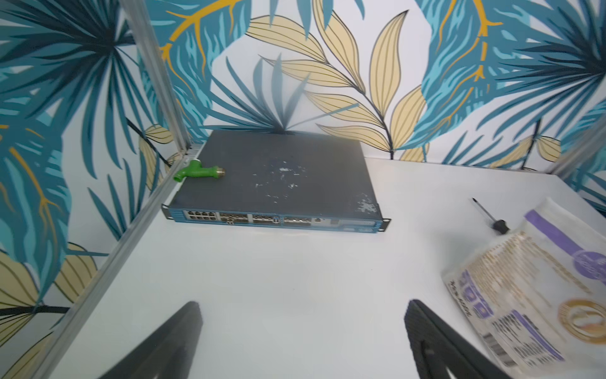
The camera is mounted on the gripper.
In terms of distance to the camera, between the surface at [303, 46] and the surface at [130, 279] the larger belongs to the surface at [303, 46].
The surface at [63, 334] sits thirty-four centimetres from the camera.
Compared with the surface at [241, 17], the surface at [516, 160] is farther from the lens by twenty-two centimetres.
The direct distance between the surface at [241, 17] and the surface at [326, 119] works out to thirty centimetres.
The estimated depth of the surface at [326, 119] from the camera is sixty-one centimetres.
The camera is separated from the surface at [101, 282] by forty centimetres.
